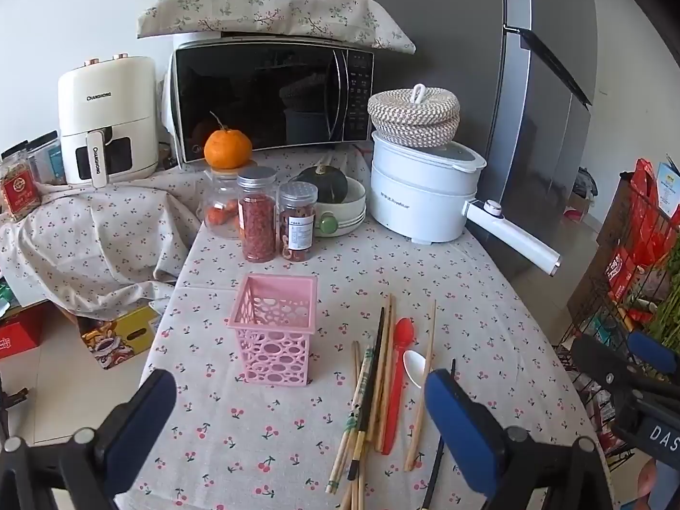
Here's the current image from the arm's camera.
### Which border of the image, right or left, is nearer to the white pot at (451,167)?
right

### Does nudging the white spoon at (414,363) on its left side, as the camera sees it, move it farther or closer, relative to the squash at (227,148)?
farther

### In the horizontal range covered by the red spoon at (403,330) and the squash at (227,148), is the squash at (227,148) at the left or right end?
left

